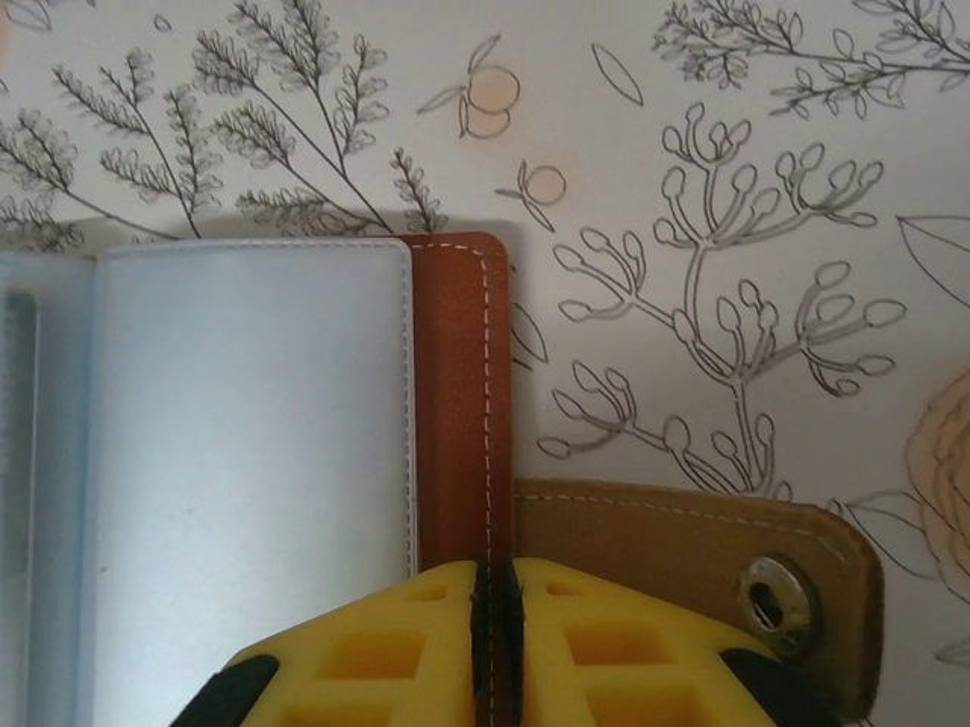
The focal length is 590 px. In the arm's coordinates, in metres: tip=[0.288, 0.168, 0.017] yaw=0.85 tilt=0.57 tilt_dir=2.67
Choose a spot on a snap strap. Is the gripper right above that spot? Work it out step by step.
Snap strap: at (682, 536)
Where the gripper would land: (497, 588)
Error right in the image ≈ 0.027 m
Error up in the image ≈ 0.010 m
Image right, in the arm's axes = (cos(yaw), sin(yaw)) = (cos(0.85), sin(0.85)) = (0.660, 0.751)
Image up, in the arm's axes = (-sin(yaw), cos(yaw)) = (-0.751, 0.660)
Move = error right × image right + error up × image up = 0.027 × (0.660, 0.751) + 0.010 × (-0.751, 0.660) = (0.010, 0.027) m
New position = tip + move = (0.288, 0.168) + (0.010, 0.027) = (0.298, 0.195) m
Distance to move = √(0.010² + 0.027²) = 0.029 m
Lined up (within 0.02 m)? 0.029 ≥ 0.02, so no
